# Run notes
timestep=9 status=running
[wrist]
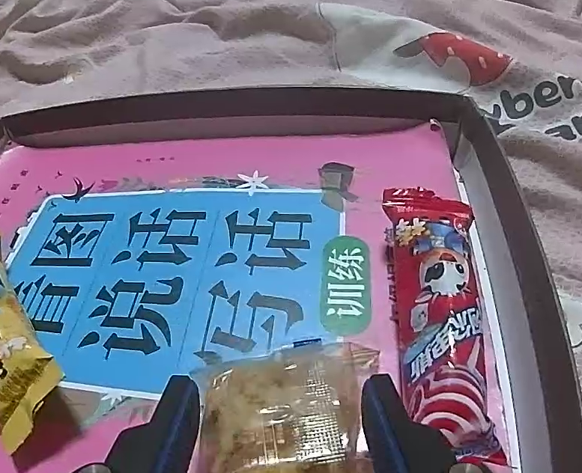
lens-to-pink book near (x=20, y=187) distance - 25 cm
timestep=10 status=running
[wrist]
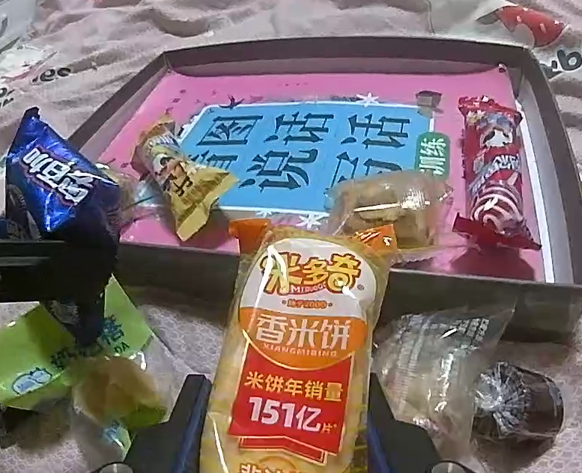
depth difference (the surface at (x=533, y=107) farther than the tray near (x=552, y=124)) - 3 cm
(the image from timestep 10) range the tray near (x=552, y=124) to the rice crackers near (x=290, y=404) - 22 cm
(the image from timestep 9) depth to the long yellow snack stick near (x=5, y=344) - 14 cm
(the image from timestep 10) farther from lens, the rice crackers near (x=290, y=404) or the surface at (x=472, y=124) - the surface at (x=472, y=124)
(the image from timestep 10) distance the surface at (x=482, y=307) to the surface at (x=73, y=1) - 78 cm
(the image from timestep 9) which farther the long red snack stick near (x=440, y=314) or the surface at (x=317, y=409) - the long red snack stick near (x=440, y=314)
